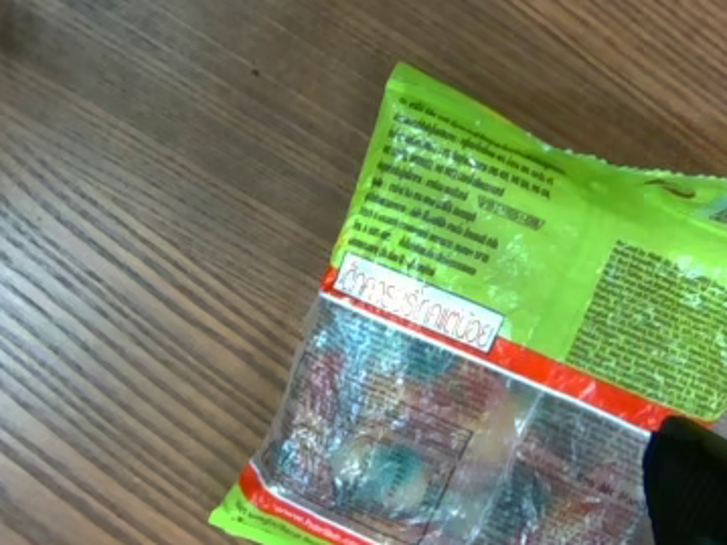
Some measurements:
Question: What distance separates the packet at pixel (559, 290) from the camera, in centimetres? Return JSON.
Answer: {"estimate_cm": 19}

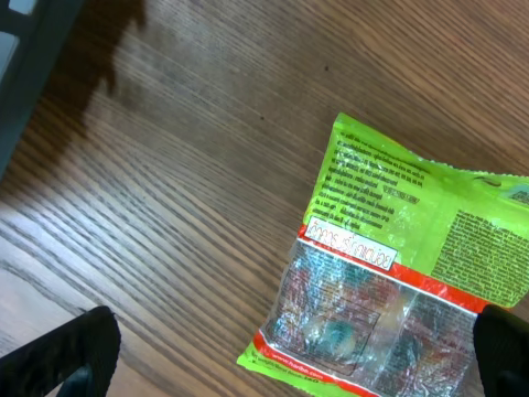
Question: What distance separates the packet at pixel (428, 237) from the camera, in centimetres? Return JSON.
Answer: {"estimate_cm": 19}

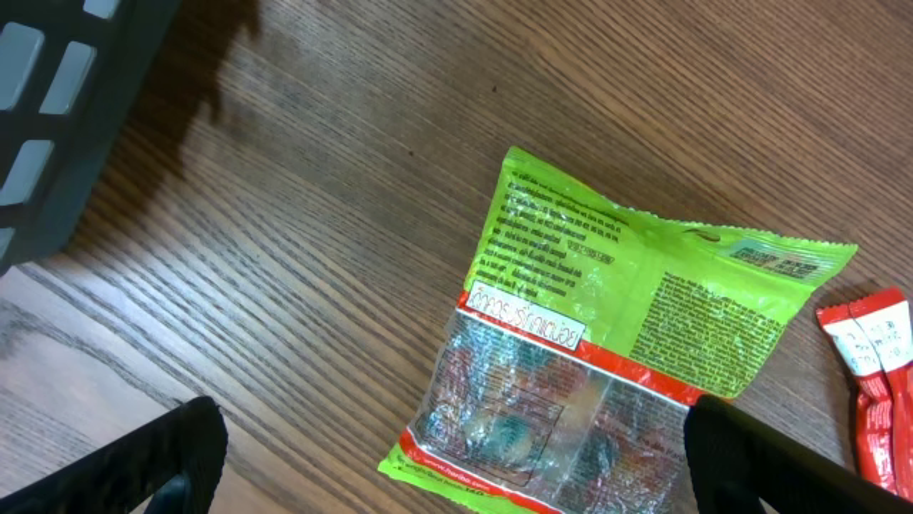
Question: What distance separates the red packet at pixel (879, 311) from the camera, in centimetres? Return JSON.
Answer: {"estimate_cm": 20}

